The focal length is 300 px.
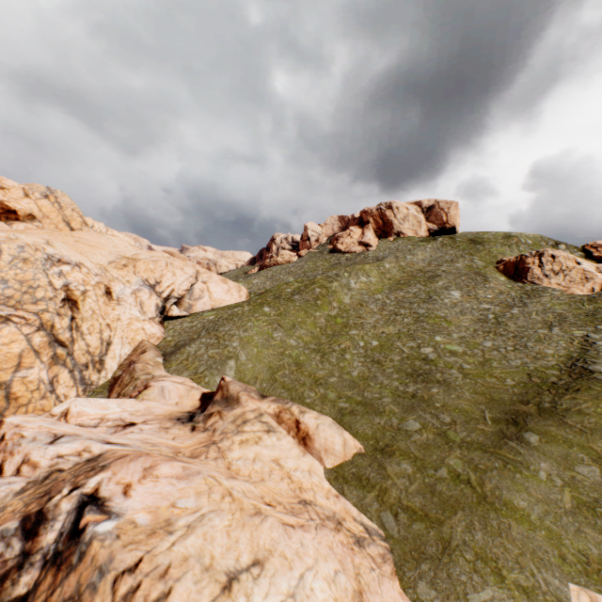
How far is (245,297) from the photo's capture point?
166 feet

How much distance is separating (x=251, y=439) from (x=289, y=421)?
3.05 metres

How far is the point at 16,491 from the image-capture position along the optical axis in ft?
32.6

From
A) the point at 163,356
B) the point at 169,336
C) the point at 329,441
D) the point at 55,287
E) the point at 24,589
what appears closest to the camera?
the point at 24,589

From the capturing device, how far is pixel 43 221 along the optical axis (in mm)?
41500

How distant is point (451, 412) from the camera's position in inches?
835

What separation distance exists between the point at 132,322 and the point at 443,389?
31.3m

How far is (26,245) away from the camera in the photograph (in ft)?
78.0

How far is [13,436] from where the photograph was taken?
1200 centimetres

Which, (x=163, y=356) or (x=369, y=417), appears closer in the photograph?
(x=369, y=417)

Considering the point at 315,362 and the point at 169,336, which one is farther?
the point at 169,336

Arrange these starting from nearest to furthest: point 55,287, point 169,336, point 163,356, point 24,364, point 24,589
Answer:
1. point 24,589
2. point 24,364
3. point 55,287
4. point 163,356
5. point 169,336

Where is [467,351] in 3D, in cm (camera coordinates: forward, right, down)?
(3052, 1683, 510)

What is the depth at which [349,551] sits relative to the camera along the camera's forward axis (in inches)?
423

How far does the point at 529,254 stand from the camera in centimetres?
5284

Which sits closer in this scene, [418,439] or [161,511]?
[161,511]

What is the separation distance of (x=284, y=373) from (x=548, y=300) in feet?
123

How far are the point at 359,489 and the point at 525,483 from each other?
26.4 feet

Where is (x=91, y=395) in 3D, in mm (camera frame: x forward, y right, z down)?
(26719, -18578, 8391)

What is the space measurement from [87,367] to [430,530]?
28.3 metres

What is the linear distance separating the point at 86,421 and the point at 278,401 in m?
11.6

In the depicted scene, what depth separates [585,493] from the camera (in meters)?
14.0

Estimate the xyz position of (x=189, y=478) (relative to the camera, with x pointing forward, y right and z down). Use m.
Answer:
(9.98, -3.70, 5.88)
